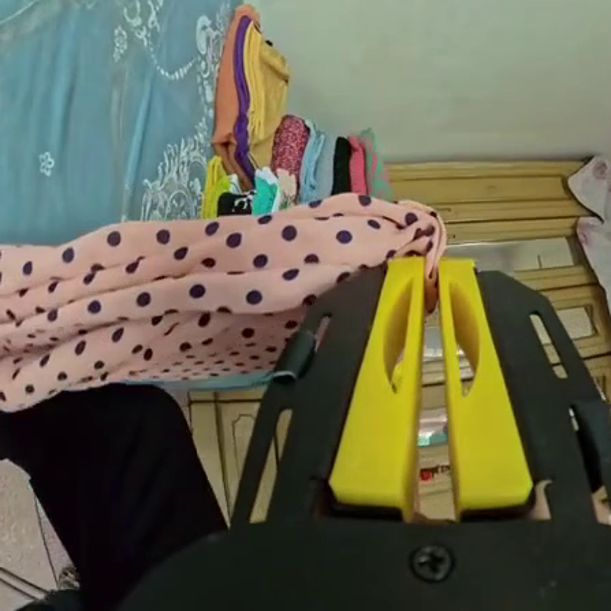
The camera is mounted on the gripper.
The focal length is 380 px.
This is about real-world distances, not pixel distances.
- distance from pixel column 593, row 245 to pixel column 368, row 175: 1.27 m
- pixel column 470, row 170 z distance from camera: 1.84 m
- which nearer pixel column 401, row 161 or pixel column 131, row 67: pixel column 131, row 67
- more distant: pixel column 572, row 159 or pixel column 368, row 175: pixel column 572, row 159
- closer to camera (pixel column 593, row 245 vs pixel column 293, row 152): pixel column 293, row 152
